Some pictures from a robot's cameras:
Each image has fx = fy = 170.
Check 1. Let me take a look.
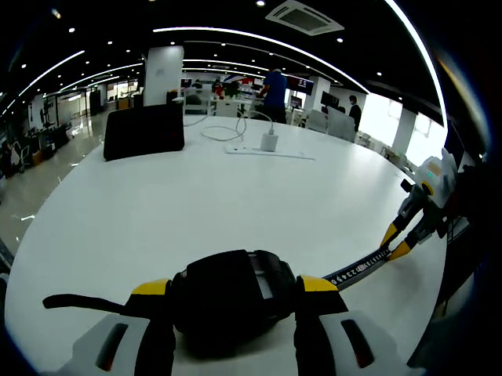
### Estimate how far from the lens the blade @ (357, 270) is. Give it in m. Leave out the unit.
0.166

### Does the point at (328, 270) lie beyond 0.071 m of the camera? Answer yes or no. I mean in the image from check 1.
yes

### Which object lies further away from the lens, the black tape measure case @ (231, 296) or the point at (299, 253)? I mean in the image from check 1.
point at (299, 253)

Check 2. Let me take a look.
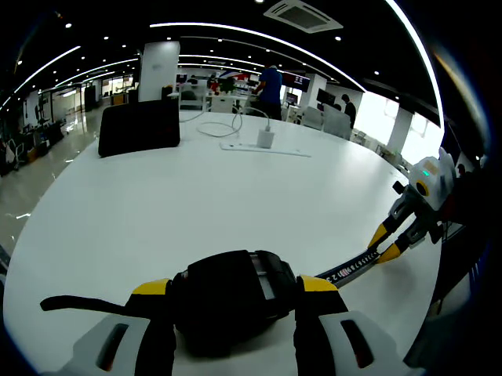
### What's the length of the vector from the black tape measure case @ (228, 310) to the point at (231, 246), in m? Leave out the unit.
0.128

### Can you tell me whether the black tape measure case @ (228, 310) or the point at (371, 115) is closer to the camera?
black tape measure case @ (228, 310)

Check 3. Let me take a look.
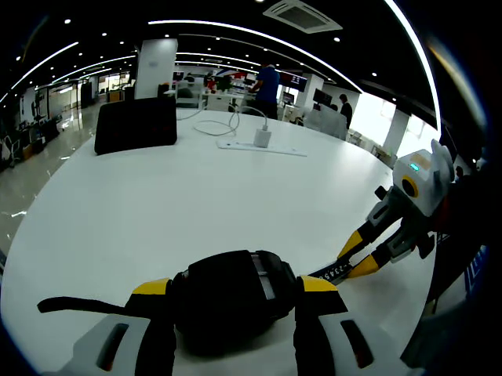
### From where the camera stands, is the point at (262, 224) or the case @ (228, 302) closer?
case @ (228, 302)

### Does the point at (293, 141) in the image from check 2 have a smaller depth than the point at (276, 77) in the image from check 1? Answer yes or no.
yes

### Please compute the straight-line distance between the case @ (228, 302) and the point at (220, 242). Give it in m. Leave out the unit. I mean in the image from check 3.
0.128

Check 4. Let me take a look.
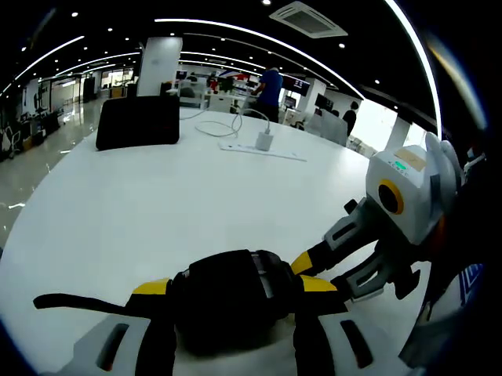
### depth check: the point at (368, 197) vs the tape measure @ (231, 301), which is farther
point at (368, 197)

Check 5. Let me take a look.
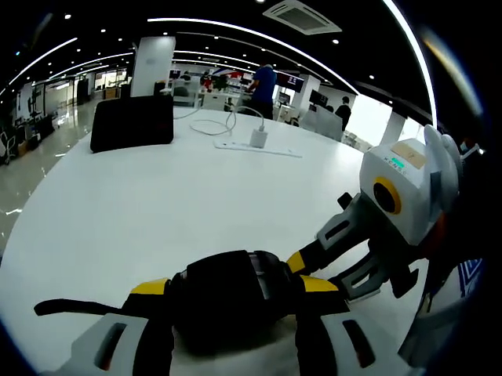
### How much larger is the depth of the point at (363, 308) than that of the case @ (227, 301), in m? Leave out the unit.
0.073

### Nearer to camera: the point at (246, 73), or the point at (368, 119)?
point at (368, 119)

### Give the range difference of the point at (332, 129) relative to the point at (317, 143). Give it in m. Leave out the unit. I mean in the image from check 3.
0.661

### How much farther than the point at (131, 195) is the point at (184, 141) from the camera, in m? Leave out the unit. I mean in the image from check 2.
0.200

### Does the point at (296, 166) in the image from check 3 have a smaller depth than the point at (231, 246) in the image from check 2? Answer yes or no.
no

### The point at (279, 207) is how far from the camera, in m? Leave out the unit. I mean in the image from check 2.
0.263

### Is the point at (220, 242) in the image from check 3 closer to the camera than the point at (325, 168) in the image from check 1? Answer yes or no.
yes

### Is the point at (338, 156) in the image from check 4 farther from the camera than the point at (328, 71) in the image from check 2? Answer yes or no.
no

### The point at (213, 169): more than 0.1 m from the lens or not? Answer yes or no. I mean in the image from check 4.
yes

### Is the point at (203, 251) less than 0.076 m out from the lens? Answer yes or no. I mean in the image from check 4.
no

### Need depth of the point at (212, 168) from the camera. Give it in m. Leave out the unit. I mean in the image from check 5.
0.320

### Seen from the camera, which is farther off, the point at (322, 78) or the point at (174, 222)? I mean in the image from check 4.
point at (322, 78)

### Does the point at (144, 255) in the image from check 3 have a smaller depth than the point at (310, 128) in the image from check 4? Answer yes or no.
yes

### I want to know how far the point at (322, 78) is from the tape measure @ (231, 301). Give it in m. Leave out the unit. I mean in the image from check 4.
6.723

